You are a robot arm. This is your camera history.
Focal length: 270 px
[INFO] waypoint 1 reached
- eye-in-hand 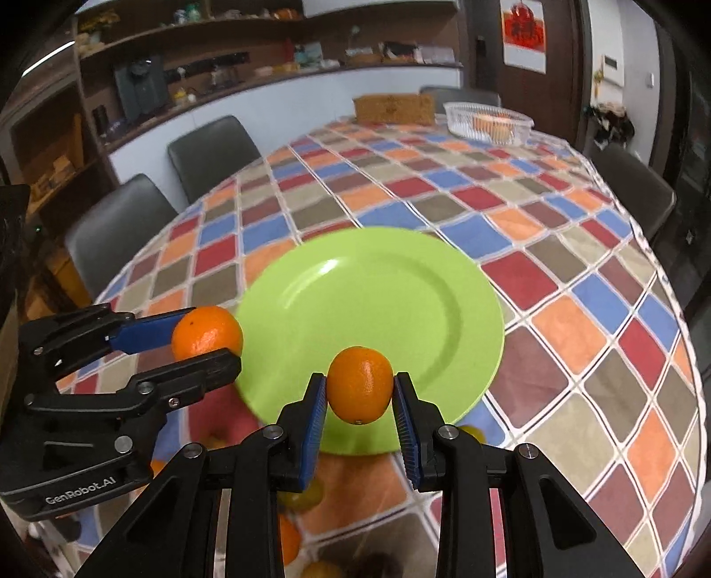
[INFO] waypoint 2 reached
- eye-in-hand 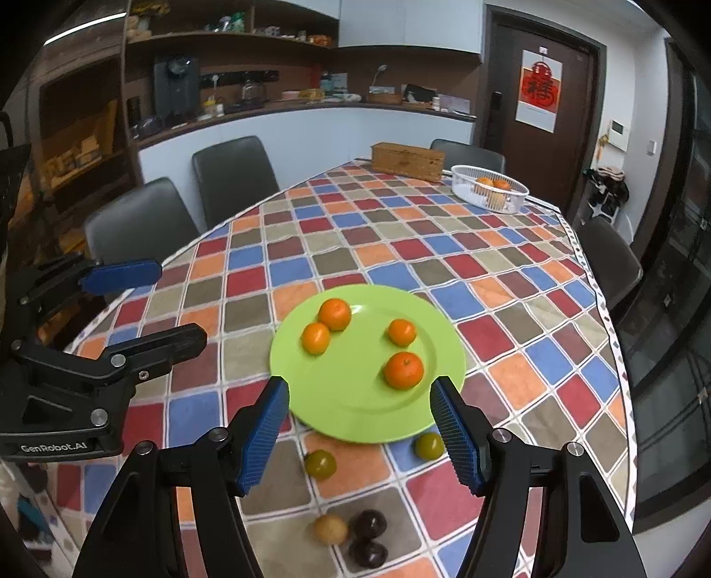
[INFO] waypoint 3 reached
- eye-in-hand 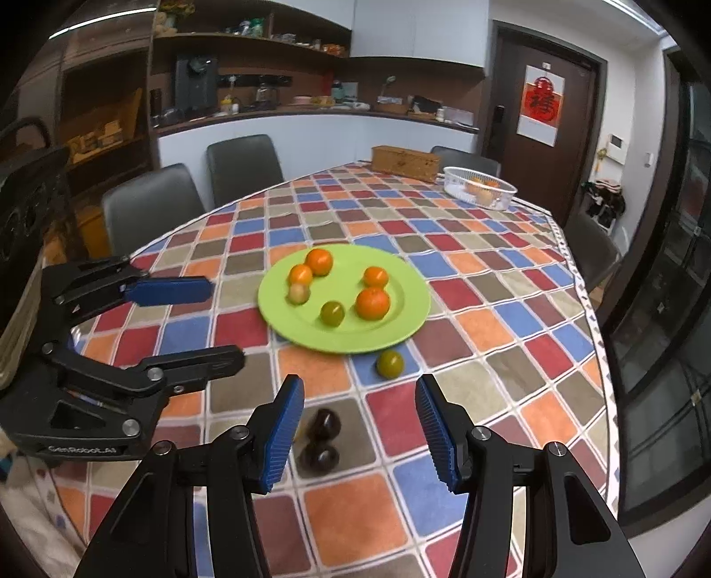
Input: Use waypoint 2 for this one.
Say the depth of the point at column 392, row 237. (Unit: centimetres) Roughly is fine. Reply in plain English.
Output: Maybe 53 cm.
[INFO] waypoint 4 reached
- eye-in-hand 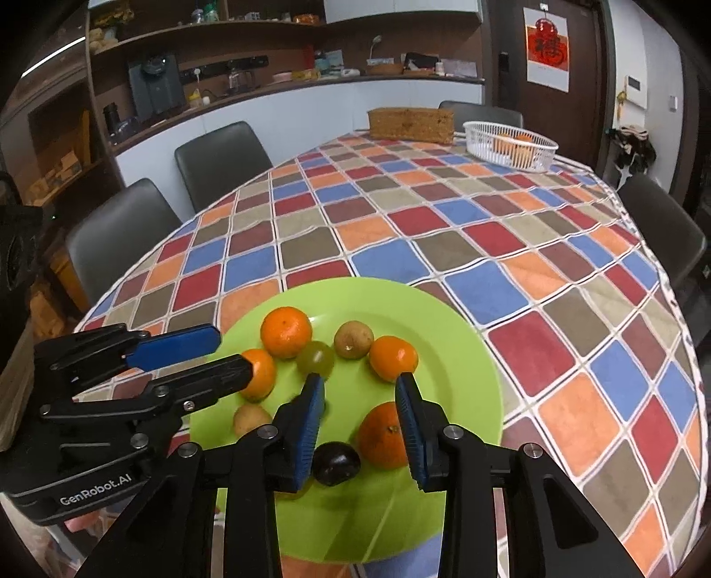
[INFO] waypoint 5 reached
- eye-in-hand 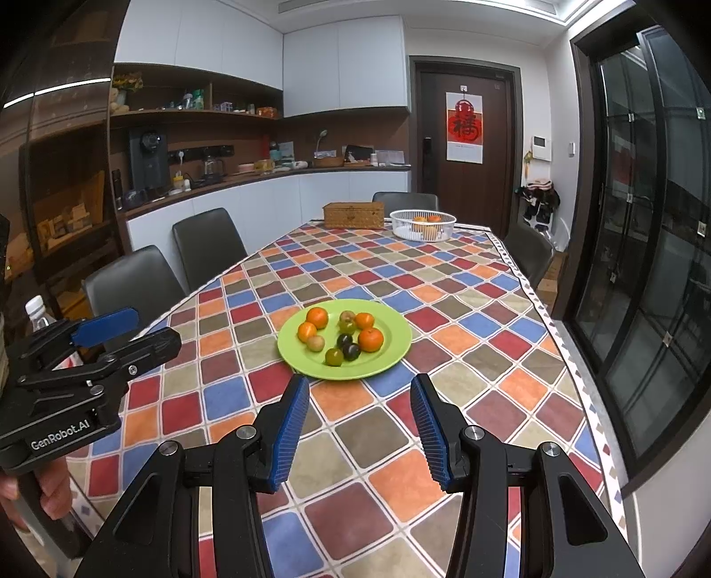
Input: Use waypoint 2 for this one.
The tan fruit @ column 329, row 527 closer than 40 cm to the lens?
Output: Yep.
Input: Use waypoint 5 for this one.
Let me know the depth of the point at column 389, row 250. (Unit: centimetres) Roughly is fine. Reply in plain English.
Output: It's about 87 cm away.
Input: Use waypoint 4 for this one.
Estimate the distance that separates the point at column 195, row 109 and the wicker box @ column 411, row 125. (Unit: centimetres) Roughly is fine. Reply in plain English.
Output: Estimated: 82 cm.
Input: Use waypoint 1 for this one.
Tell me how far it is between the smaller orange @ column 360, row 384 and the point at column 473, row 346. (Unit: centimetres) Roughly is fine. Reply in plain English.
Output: Roughly 11 cm in a straight line.
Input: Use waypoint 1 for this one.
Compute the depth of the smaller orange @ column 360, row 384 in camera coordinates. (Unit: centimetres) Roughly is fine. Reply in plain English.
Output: Maybe 11 cm.
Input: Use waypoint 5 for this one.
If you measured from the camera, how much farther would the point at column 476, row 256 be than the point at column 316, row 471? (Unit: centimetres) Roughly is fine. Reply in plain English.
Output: Something like 56 cm.
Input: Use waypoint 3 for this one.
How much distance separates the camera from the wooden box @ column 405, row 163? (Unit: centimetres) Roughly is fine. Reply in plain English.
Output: I'd say 91 cm.
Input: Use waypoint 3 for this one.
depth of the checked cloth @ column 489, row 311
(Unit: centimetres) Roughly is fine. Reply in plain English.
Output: 36 cm, roughly.
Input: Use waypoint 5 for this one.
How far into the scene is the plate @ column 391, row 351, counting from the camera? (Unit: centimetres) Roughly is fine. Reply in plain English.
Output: That's 41 cm.
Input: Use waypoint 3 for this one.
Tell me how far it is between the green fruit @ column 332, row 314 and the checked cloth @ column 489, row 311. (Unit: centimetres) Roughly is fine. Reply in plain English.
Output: It's about 22 cm.
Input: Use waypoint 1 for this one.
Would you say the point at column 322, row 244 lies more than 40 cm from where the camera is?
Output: Nope.
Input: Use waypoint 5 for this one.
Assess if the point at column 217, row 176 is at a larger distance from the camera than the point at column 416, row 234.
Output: Yep.
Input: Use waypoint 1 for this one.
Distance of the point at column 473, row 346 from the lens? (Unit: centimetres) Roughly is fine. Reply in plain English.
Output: It's 18 cm away.
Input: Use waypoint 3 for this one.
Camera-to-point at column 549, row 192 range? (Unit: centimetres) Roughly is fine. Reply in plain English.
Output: Roughly 178 cm from the viewpoint.
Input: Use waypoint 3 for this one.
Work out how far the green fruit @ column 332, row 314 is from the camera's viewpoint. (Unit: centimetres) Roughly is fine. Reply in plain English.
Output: Roughly 30 cm.
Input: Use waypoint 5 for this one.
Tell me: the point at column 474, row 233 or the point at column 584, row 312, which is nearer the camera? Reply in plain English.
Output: the point at column 474, row 233
